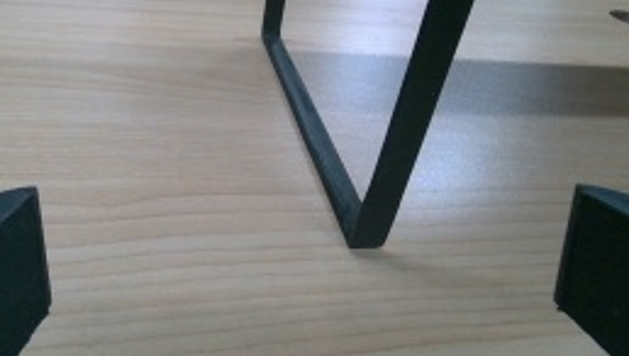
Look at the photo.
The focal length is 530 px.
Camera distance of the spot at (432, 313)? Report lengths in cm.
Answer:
17.4 cm
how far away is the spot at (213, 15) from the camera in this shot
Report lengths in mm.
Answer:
363 mm
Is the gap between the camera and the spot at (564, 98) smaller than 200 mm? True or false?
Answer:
false
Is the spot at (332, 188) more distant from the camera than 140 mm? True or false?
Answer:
true
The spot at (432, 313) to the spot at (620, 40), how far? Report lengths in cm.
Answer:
39.3 cm
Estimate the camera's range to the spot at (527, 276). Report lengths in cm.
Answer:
19.8 cm
